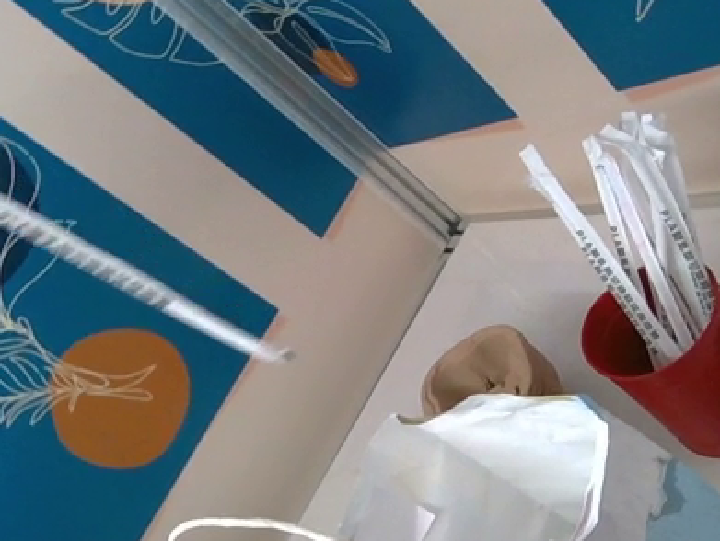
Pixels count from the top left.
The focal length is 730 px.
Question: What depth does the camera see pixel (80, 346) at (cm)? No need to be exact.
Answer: Its depth is about 80 cm.

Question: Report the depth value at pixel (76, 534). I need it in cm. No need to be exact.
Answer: Approximately 79 cm.

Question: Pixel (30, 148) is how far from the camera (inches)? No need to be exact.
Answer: Pixel (30, 148) sits about 31 in away.

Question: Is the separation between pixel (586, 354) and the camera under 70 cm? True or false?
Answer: true

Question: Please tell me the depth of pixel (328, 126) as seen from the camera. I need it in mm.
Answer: Its depth is about 929 mm.

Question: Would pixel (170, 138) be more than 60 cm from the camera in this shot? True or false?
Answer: true

